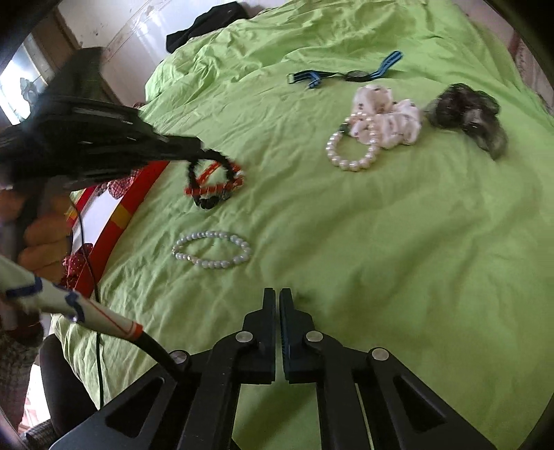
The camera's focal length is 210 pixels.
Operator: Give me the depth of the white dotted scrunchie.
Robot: Relative to the camera, the white dotted scrunchie sits at a depth of 0.160 meters.
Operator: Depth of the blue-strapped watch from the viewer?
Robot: Looking through the camera, the blue-strapped watch is about 0.273 meters away.
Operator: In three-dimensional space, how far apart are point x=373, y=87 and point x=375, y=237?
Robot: Measured in 3D, the distance from point x=373, y=87 to point x=375, y=237 is 0.179 meters.
